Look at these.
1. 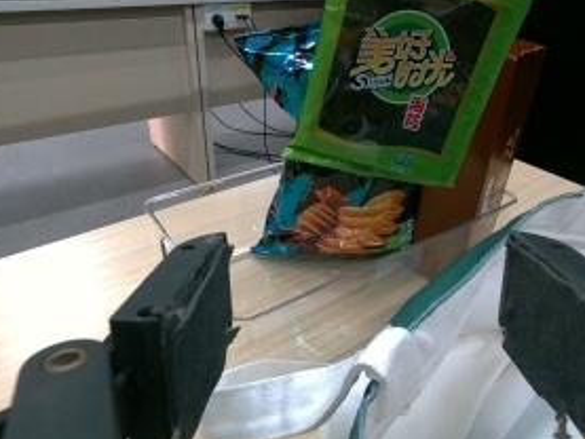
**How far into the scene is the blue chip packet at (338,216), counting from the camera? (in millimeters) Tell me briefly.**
Around 363 mm.

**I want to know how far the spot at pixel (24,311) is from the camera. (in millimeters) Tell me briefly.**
It's roughly 361 mm from the lens.

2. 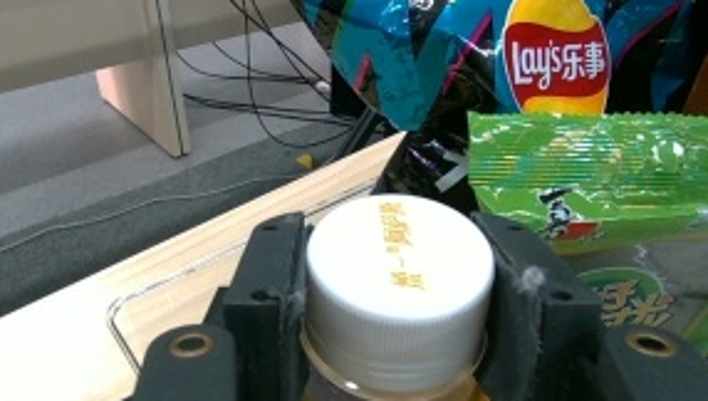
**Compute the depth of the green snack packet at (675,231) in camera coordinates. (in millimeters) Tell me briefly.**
Roughly 165 mm.

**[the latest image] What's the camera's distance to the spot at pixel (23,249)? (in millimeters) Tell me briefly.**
It's about 1262 mm away.

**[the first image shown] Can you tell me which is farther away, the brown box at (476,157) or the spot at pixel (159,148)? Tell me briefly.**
I'd go with the spot at pixel (159,148).

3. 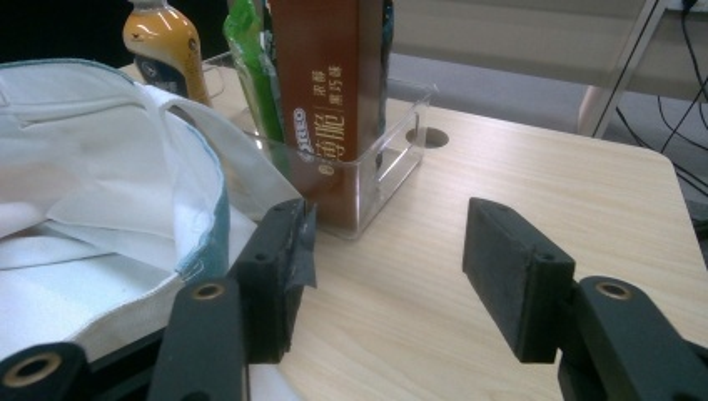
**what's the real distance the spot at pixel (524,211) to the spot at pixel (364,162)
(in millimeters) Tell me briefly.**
Roughly 165 mm.

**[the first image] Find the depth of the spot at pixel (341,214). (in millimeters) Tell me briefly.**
Roughly 361 mm.

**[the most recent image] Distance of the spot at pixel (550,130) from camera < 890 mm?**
Yes

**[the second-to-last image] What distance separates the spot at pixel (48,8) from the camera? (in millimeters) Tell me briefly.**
It's about 1189 mm away.

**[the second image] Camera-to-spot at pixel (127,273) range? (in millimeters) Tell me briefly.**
321 mm or so.

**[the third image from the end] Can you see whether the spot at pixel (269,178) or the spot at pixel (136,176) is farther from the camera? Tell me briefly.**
The spot at pixel (136,176), it's more distant.

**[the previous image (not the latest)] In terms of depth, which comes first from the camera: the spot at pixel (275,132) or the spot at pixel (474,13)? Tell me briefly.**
I'd say the spot at pixel (474,13).

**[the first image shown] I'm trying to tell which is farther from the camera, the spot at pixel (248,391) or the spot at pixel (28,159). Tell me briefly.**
The spot at pixel (28,159) is further.

